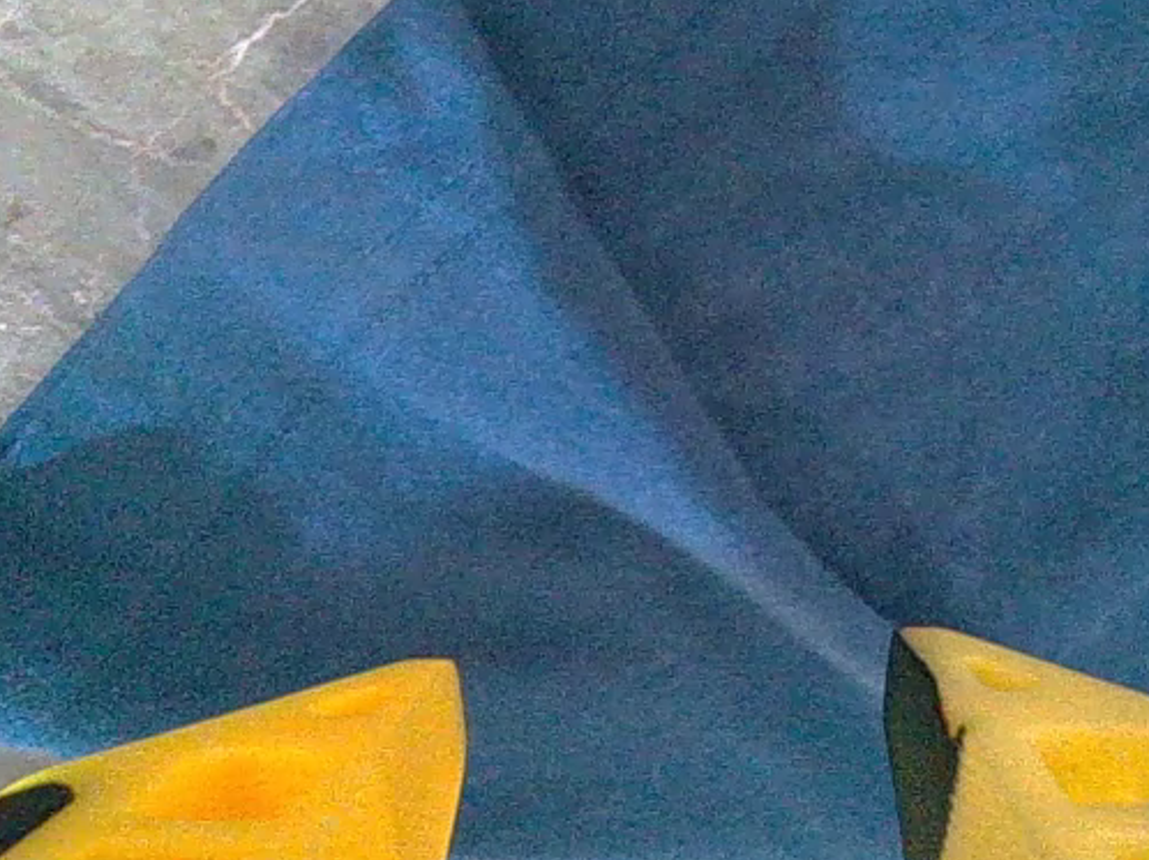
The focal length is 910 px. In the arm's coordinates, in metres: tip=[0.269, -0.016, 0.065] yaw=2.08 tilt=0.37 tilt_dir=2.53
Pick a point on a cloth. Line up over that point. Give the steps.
Cloth: at (626, 321)
Going straight down, the gripper lands at: (568, 483)
Gap right in the image ≈ 0.011 m
Gap up in the image ≈ 0.024 m
Image right, in the arm's axes = (cos(yaw), sin(yaw)) = (cos(2.08), sin(2.08)) = (-0.487, 0.873)
Image up, in the arm's axes = (-sin(yaw), cos(yaw)) = (-0.873, -0.487)
Move = gap right * image right + gap up * image up = 0.011 * (-0.487, 0.873) + 0.024 * (-0.873, -0.487) = (-0.026, -0.002) m
Target = tip + move = (0.269, -0.016) + (-0.026, -0.002) = (0.243, -0.018) m
Distance to move = sqrt((-0.026)^2 + (-0.002)^2) = 0.026 m
Already lined up (within 0.02 m)? 0.026 >= 0.02, so no
